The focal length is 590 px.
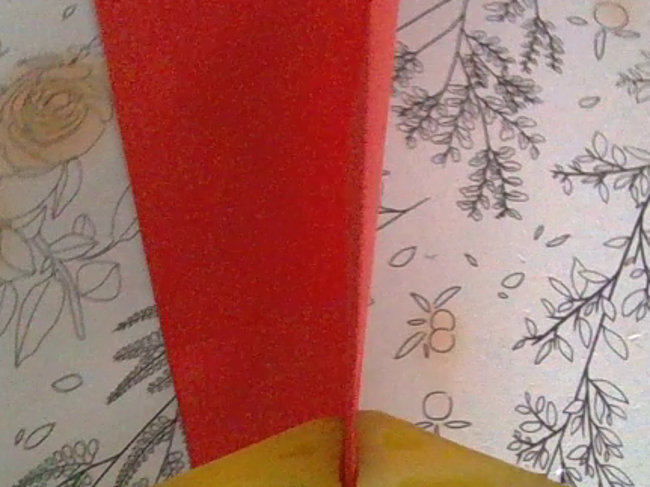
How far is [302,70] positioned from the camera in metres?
0.132

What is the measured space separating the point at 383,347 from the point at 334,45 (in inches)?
2.70

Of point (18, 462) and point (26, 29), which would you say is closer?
point (18, 462)

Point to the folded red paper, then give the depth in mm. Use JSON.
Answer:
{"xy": [258, 166], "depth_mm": 126}

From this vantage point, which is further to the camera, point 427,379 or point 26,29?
point 26,29

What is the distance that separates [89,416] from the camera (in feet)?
0.368

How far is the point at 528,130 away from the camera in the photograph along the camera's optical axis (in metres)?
0.135

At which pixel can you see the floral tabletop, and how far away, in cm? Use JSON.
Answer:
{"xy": [635, 241], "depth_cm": 12.7}

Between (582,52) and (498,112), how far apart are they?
0.097 ft

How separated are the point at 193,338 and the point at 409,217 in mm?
51

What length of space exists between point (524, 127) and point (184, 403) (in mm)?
96

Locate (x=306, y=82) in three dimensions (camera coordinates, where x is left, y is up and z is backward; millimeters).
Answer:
(4, 36, -131)

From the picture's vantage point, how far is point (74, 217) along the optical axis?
12.5 centimetres

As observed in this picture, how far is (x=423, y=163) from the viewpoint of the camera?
0.432 ft

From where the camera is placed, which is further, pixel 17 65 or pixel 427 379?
pixel 17 65

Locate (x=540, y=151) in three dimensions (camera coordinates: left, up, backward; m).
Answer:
(-0.050, 0.021, -0.133)

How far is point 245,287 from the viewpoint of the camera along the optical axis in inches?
4.62

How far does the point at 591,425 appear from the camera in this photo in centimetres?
11.4

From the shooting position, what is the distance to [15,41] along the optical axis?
0.139m
